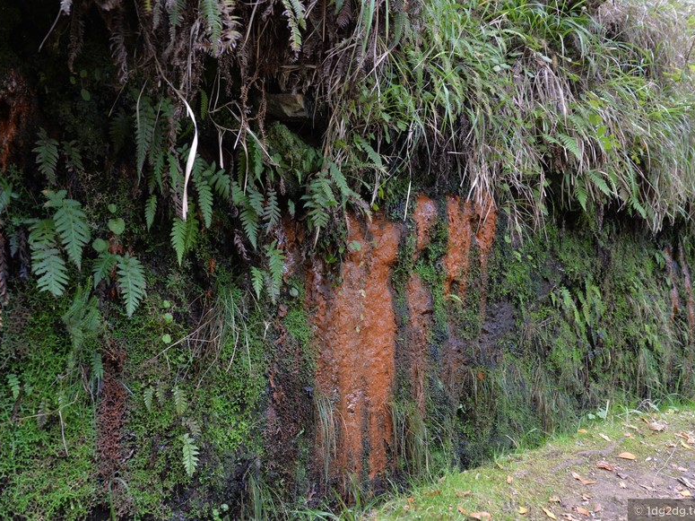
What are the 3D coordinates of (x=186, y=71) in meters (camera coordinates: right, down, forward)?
(-0.67, -0.79, 1.99)

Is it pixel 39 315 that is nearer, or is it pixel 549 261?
pixel 39 315

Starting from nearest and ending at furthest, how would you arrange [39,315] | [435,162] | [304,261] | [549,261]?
1. [39,315]
2. [304,261]
3. [435,162]
4. [549,261]

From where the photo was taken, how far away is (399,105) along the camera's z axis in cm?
287

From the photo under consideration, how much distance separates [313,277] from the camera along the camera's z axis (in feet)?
9.11

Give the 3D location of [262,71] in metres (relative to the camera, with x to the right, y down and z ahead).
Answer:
(-0.43, -0.97, 2.42)

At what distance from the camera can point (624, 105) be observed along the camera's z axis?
14.2ft

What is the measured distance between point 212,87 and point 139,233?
791 millimetres

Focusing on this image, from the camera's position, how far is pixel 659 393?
15.7 ft

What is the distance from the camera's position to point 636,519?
9.28 ft

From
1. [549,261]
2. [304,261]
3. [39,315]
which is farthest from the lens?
[549,261]

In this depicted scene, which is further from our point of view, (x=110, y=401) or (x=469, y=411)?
(x=469, y=411)

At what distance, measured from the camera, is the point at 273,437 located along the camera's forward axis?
8.44 ft

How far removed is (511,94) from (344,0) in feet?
5.78

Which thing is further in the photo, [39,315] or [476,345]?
[476,345]

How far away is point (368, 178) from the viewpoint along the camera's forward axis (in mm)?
2923

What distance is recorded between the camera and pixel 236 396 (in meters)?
2.47

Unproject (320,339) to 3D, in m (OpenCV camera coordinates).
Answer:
(-0.16, 0.47, 2.78)

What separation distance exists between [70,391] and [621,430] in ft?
13.7

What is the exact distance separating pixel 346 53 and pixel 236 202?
1.03m

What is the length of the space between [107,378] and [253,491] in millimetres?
938

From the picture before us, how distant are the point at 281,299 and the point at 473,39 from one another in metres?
2.40

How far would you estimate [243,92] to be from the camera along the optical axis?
230 cm
